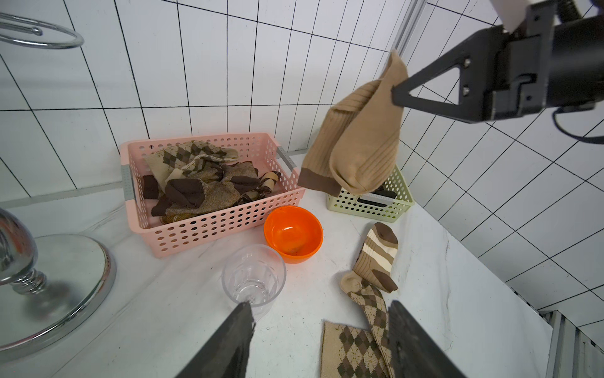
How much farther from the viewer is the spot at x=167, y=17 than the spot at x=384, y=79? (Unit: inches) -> Around 4.5 inches deeper.
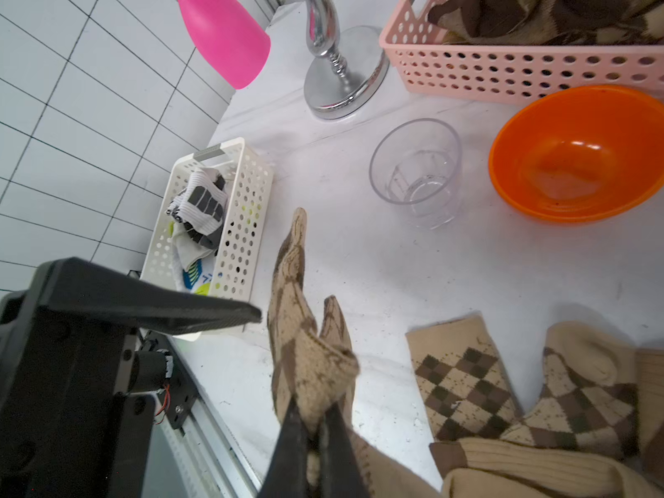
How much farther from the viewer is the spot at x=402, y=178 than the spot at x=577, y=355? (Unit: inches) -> Around 3.7 inches deeper.
